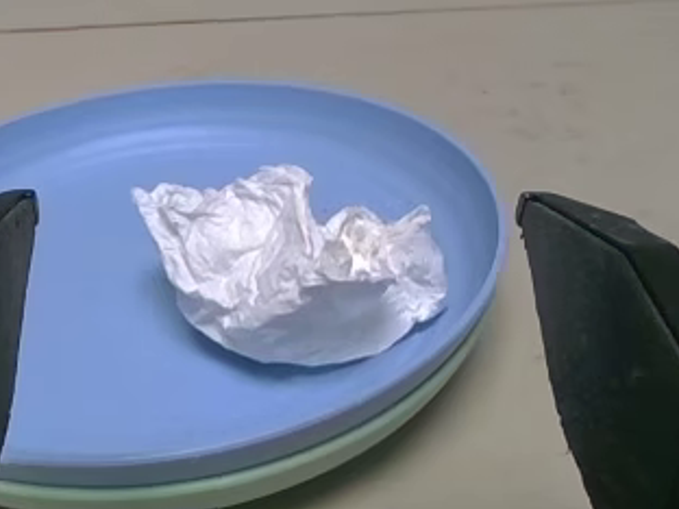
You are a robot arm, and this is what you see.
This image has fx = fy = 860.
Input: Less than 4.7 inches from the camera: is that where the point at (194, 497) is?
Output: no
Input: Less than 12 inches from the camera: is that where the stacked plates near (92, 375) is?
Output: yes
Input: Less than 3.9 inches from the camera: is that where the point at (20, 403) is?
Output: no
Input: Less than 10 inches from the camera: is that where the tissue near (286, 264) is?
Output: yes
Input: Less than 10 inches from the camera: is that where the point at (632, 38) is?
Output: no
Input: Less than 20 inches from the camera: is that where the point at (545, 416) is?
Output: yes
